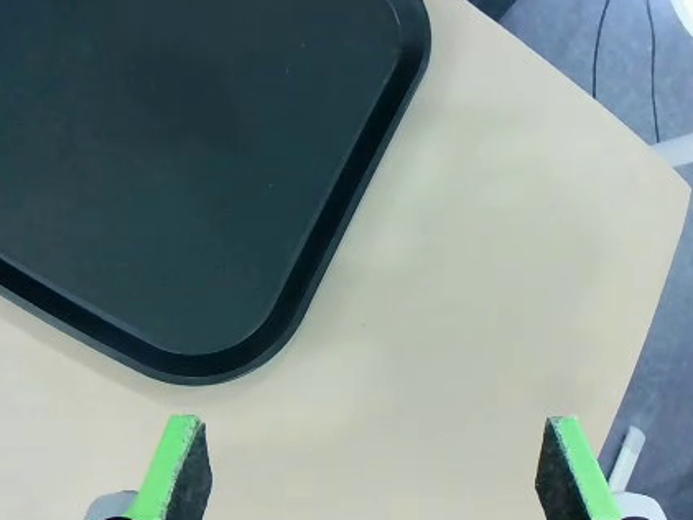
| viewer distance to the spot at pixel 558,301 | 0.36 m |
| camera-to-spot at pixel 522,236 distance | 0.35 m |
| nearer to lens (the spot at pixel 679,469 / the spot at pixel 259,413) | the spot at pixel 259,413 |
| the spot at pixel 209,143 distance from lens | 0.30 m |
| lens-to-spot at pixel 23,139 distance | 0.27 m |
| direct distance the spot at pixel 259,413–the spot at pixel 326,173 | 0.13 m |
